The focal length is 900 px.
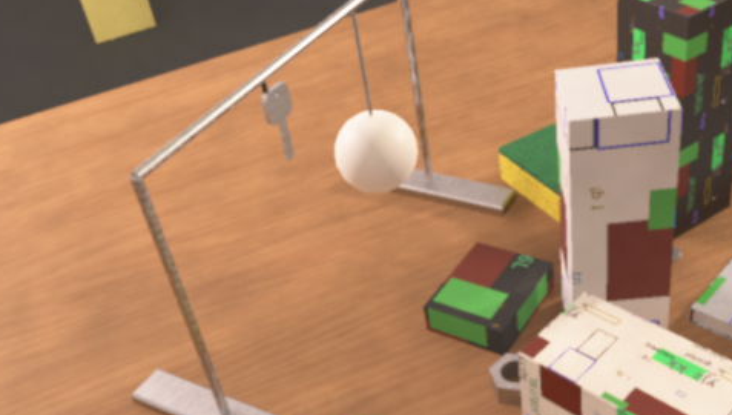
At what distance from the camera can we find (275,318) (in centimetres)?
72.0

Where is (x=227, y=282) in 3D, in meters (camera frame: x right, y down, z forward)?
(-0.118, 0.064, 0.769)

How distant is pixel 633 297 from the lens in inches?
23.52

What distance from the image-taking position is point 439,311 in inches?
25.96

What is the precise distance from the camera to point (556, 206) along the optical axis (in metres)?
0.75

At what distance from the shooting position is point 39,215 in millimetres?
902

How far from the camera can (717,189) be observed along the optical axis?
2.366 feet

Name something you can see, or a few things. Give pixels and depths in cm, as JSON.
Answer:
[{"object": "ball", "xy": [376, 151], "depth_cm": 69.9}, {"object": "box", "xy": [617, 185], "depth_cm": 54.5}]

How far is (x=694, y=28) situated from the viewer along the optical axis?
0.62 meters

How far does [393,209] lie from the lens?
815 mm
